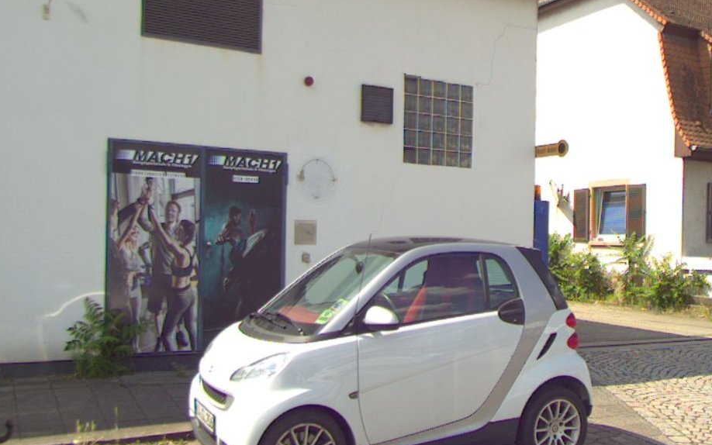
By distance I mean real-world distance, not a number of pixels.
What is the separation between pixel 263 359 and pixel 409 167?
4943 millimetres

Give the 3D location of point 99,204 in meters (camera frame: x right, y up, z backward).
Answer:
(-2.48, 0.16, -7.70)

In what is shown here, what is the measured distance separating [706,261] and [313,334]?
14466 millimetres

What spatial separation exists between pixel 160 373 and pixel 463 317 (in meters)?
3.64

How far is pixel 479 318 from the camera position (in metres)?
5.05

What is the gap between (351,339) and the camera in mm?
4686

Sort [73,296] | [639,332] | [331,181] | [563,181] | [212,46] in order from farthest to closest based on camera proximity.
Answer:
[563,181], [639,332], [331,181], [212,46], [73,296]

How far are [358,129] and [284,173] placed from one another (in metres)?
1.04

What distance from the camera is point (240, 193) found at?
26.9 ft

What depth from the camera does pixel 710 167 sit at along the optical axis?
58.8 ft

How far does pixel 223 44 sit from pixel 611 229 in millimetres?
13965

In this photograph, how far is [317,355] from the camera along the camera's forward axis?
15.1ft

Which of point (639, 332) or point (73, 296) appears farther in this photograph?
point (639, 332)

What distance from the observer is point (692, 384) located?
25.7ft

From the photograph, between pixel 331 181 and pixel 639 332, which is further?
pixel 639 332

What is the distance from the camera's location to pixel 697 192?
17.8 m

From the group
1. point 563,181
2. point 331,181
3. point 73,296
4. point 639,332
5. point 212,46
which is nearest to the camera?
point 73,296

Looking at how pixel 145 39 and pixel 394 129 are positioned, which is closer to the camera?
pixel 145 39

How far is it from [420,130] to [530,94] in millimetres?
1787

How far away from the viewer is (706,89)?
17919 mm

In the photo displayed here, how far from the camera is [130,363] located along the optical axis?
25.4 ft

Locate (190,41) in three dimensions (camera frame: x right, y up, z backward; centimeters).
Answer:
(-168, 179, -808)

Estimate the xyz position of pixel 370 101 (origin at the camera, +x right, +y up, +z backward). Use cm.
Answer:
(18, 134, -891)
